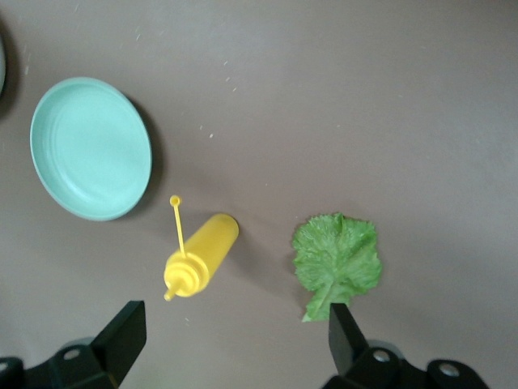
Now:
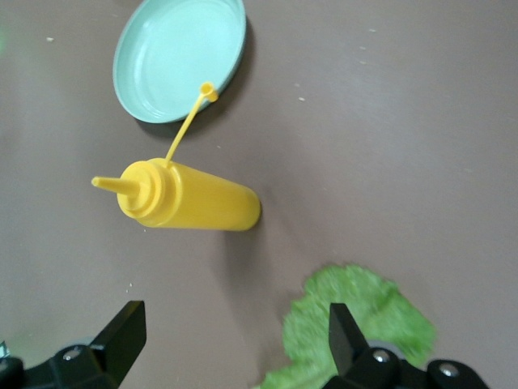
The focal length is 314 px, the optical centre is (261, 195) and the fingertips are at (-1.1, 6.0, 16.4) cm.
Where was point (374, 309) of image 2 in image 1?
[337, 234]
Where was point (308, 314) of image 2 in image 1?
[306, 260]
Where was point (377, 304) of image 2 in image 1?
[337, 230]
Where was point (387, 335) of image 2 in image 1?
[352, 244]
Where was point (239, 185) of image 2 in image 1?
[215, 219]
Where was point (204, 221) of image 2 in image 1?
[219, 262]
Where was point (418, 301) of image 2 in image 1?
[356, 213]
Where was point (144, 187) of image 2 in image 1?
[186, 278]
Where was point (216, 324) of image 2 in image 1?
[258, 301]
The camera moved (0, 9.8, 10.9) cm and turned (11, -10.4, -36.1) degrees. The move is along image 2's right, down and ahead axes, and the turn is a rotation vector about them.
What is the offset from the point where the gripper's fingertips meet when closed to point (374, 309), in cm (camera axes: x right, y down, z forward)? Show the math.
In image 1: (337, 234)
Lens distortion: small
Without the rotation = (337, 234) rotated by (-11, 10.4, 36.1) degrees = (341, 359)
Shift in y = 359 − 309 = 50 px
Pixels from centre = 359 − 195 = 164 px
Depth = (focal length × move down − pixels from centre × move ahead) / shift = (314 × 9.8 − 164 × 10.9) / 50 = (3077.2 − 1787.6) / 50 = 1289.6 / 50 = 25.8 cm
Right of the camera = (x − centre x) × depth / focal length = (374 − 261) × 25.8 / 314 = 9.3 cm
Down from the camera = (y − centre y) × depth / focal length = (309 − 195) × 25.8 / 314 = 9.4 cm
Offset = (right, down, depth) − fingertips = (9.3, 9.4, 25.8) − (-1.1, 6.0, 16.4) = (10.4, 3.4, 9.4) cm
Between the fingers? no
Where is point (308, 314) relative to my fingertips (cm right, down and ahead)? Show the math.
In image 1: (306, 260)
Lens distortion: small
Without the rotation = (306, 260) rotated by (-11, 10.4, 36.1) degrees = (295, 360)
Shift in y = 360 − 314 = 46 px
Pixels from centre = 360 − 195 = 165 px
Depth = (focal length × move down − pixels from centre × move ahead) / shift = (314 × 9.8 − 165 × 10.9) / 46 = (3077.2 − 1798.5) / 46 = 1278.7 / 46 = 27.8 cm
Right of the camera ≈ 4.3 cm
Down from the camera ≈ 10.6 cm
Offset = (right, down, depth) − fingertips = (4.3, 10.6, 27.8) − (-1.1, 6.0, 16.4) = (5.4, 4.6, 11.4) cm
Between the fingers? no
